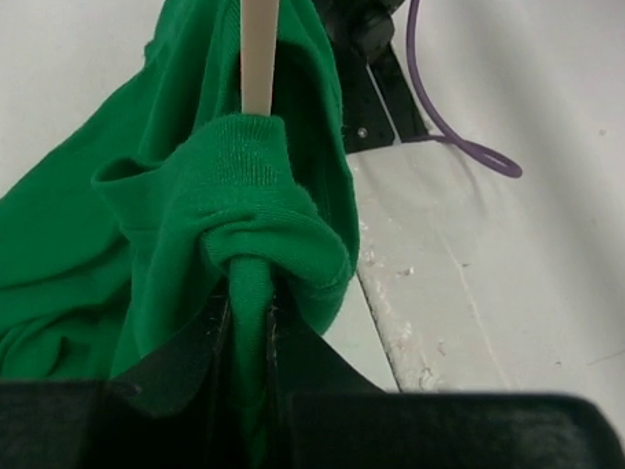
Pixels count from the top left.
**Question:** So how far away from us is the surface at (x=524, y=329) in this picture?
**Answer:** ~48.7 cm

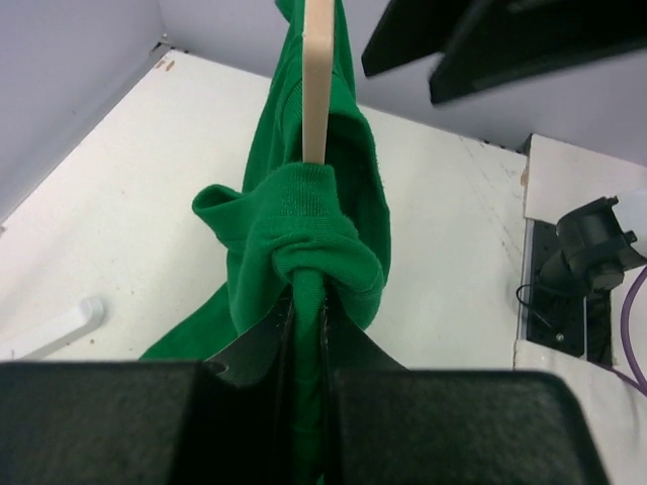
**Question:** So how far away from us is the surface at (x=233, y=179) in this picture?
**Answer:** ~60.2 cm

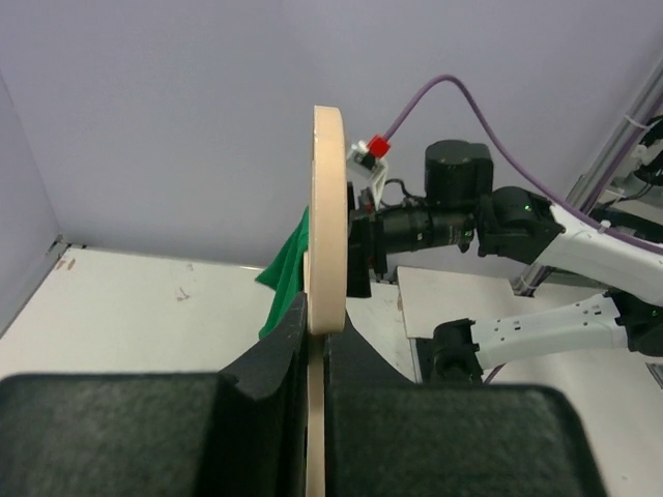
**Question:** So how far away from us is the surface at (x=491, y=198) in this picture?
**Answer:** ~44.1 cm

